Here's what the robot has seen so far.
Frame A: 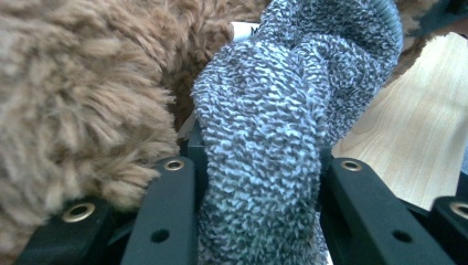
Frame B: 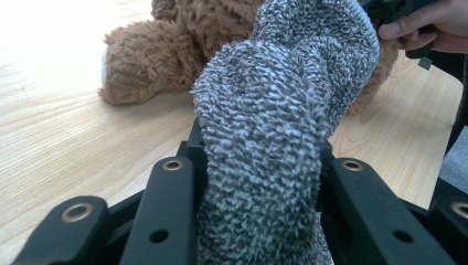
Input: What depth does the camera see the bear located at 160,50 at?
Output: Roughly 23.1 centimeters from the viewpoint.
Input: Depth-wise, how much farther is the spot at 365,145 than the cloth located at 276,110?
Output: Around 20.5 centimeters deeper.
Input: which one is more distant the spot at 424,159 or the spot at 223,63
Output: The spot at 424,159 is more distant.
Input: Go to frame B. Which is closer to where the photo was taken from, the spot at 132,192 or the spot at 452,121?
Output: The spot at 132,192 is in front.
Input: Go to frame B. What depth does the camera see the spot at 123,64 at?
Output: The spot at 123,64 sits about 21.6 centimeters away.
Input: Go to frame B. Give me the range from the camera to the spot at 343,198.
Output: About 6.5 centimeters.
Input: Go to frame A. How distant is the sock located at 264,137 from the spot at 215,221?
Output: Straight line: 3.0 centimeters.
